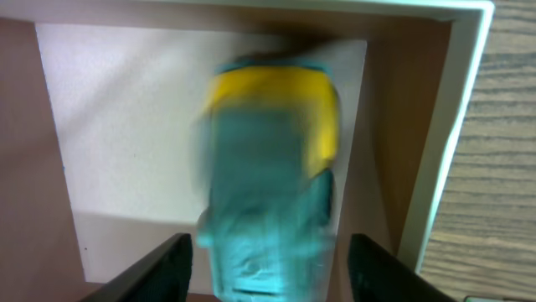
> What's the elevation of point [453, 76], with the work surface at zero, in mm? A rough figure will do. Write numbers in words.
eighty-five millimetres
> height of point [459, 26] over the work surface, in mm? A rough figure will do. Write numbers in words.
eighty-four millimetres
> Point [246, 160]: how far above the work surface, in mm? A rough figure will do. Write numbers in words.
seventy-seven millimetres
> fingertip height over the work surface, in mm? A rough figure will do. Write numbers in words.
eighty millimetres
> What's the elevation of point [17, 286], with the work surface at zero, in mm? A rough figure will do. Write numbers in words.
forty-five millimetres
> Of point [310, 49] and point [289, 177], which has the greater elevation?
point [289, 177]
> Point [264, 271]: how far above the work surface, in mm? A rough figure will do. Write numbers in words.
eighty-one millimetres
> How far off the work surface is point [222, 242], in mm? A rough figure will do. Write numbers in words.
seventy-nine millimetres
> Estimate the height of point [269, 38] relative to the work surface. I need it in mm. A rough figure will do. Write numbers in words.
zero millimetres
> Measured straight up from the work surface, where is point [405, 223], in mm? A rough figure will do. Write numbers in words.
eighty-two millimetres
